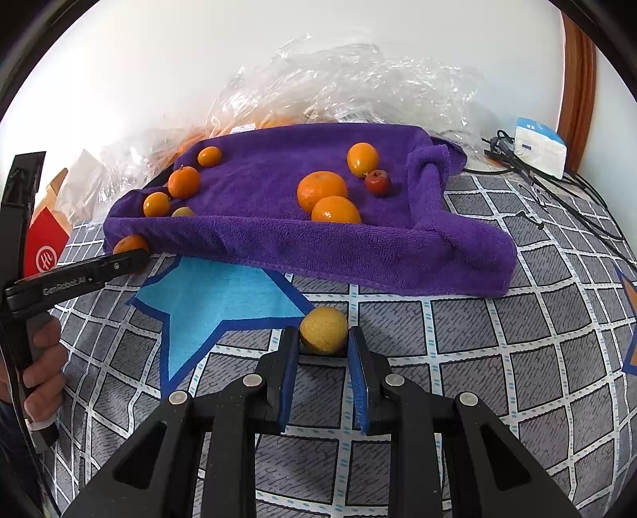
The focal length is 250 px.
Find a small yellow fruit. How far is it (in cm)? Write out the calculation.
Position in the image: (323, 330)
Opposite edges: (299, 330), (348, 330)
Size in the image = 348 - 299 = 49 px
True size ≈ 2.3 cm
Depth = focal length * true size / size in the image = 250 * 2.3 / 49 = 11.7 cm
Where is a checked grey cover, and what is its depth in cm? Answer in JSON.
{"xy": [498, 359], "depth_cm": 10.1}
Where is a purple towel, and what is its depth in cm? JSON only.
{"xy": [279, 247], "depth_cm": 14.7}
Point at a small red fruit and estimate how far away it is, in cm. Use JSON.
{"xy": [377, 182], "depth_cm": 18.7}
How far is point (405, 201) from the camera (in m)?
0.19
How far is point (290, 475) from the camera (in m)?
0.08
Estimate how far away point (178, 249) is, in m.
0.18
